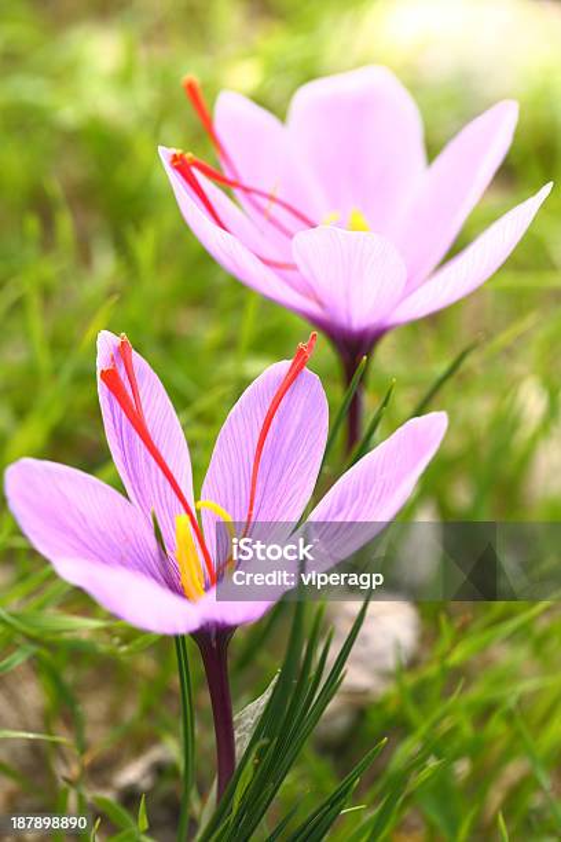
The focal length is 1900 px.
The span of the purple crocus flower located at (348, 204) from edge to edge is 48 mm.
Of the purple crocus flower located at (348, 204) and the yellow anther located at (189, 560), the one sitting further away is the purple crocus flower.
